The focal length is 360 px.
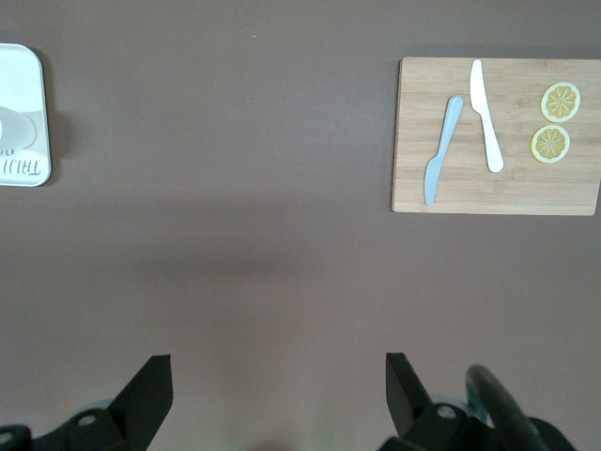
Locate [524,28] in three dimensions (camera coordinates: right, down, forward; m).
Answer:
(0.339, -0.303, 0.550)

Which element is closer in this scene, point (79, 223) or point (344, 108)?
point (344, 108)

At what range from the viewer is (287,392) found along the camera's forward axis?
67.2cm

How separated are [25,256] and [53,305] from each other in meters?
0.10

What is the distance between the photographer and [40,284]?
0.64 meters

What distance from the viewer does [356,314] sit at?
64.1cm

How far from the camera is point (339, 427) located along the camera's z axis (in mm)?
684

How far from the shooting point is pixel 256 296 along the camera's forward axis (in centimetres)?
63.8

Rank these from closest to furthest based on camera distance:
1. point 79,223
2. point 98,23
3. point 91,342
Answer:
point 98,23, point 79,223, point 91,342

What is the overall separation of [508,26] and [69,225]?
78.1cm

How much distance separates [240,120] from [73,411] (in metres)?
0.63

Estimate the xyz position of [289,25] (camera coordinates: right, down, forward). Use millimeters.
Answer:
(-20, -310, 556)

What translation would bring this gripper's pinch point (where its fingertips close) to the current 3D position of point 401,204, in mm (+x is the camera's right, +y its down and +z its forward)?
(172, -97, 428)

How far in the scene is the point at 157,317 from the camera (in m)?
0.65

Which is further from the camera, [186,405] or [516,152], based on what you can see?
[186,405]

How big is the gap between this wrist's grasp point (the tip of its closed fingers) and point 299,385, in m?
0.56

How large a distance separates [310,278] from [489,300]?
316mm

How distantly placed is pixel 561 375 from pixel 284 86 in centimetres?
70.6

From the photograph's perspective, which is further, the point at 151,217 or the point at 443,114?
the point at 151,217

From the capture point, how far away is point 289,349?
65.6 cm

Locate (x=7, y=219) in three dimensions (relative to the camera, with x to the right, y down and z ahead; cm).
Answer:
(-50.8, -1.3, 62.1)

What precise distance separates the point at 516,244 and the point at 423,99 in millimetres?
292

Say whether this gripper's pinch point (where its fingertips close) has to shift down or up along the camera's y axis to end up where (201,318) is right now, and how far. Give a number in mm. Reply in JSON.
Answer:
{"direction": "down", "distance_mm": 105}

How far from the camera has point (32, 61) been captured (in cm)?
56.5

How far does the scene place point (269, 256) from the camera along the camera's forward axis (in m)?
0.62

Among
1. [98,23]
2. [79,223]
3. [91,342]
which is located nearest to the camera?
[98,23]

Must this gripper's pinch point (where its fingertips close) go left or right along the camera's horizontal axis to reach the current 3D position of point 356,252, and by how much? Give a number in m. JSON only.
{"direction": "right", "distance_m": 0.102}
